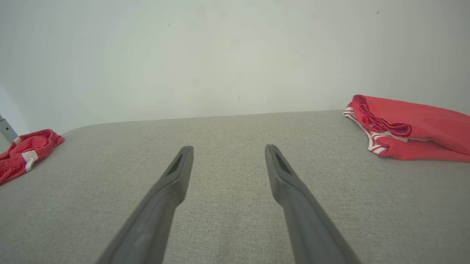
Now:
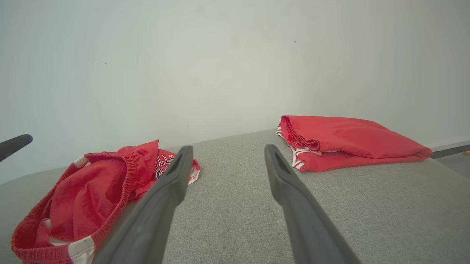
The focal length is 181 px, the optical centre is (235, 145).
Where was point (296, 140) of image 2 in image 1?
[372, 123]
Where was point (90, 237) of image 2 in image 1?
hidden
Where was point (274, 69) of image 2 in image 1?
[347, 43]
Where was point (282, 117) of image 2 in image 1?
[355, 96]
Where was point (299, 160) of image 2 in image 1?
[377, 145]
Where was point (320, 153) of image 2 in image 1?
[406, 139]
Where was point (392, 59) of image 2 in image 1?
out of view
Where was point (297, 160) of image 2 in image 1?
[375, 144]
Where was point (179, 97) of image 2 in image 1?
[236, 66]
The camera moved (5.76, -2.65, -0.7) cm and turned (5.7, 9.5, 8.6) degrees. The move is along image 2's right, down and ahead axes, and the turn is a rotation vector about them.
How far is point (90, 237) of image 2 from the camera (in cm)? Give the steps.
Match in image 1: hidden, so can't triangulate
Depth ≈ 20.0 cm
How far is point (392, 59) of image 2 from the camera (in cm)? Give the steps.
Match in image 1: out of view, so can't triangulate
Depth ≈ 54.1 cm
